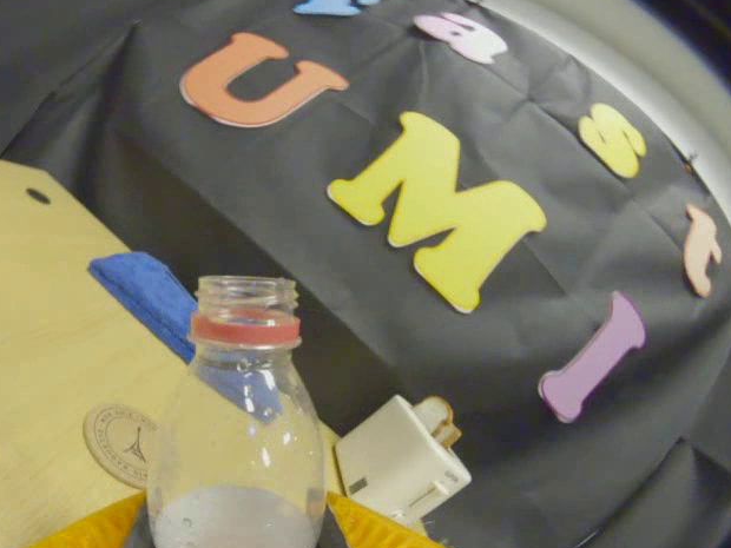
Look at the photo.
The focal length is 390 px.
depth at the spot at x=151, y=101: 69.3 cm
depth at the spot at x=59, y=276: 36.9 cm
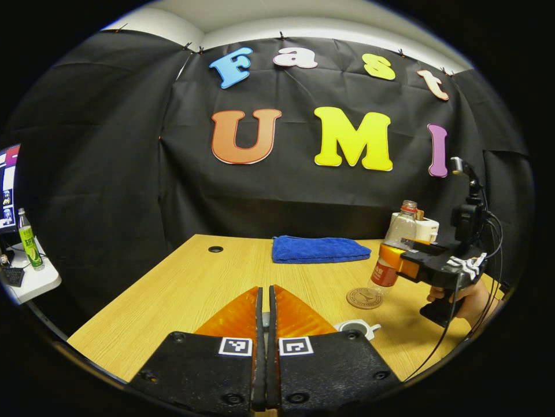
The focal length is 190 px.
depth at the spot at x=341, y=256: 55.8 cm
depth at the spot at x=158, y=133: 67.2 cm
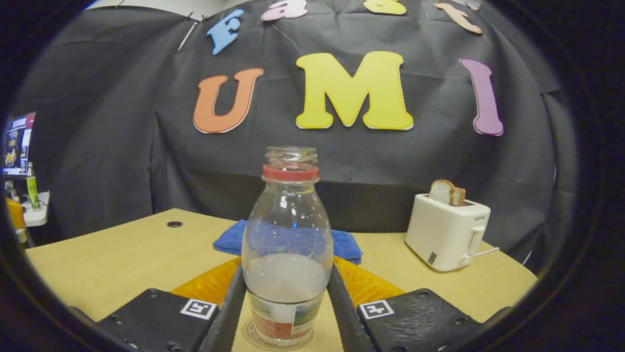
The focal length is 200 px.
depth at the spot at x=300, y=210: 10.4 cm
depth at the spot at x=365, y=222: 57.9 cm
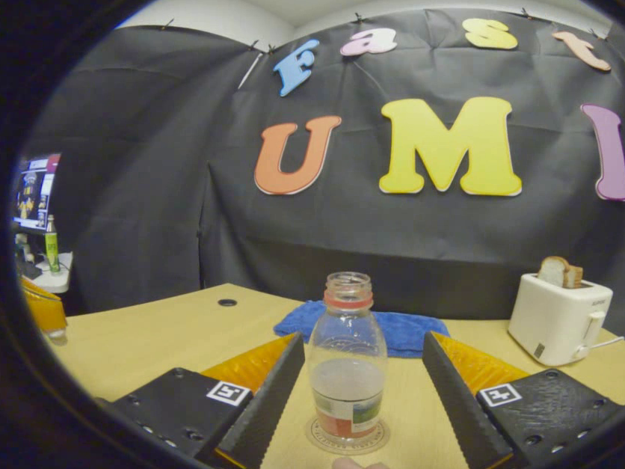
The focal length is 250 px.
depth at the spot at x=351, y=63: 70.3 cm
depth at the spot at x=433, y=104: 51.1 cm
